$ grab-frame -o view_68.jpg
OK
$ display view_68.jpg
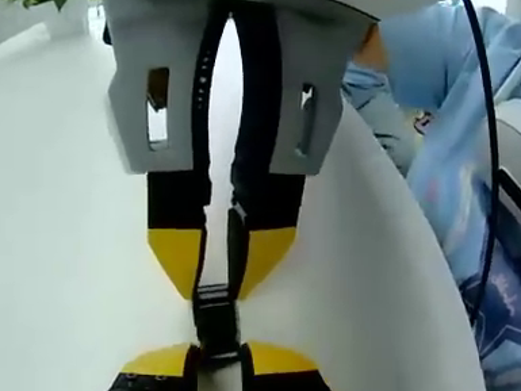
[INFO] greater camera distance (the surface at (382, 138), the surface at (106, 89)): The surface at (382, 138).
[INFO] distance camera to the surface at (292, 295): 14.5 cm.
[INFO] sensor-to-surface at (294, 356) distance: 8.9 cm.
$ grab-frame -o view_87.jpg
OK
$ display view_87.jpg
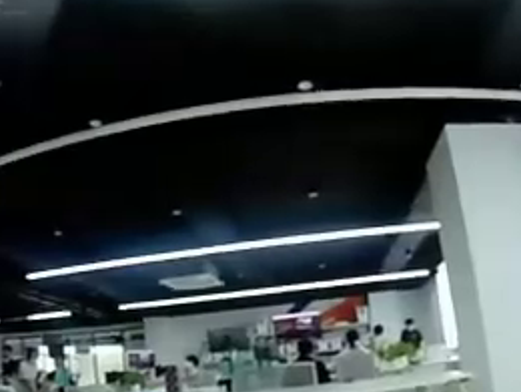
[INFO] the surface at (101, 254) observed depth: 479.9 cm.
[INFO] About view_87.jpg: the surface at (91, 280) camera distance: 512.2 cm.
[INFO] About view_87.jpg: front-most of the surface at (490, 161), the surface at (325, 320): The surface at (490, 161).
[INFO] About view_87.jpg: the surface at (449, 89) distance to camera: 254.1 cm.
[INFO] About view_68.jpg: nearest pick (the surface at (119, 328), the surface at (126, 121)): The surface at (126, 121).
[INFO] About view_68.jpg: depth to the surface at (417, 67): 24.7 cm.
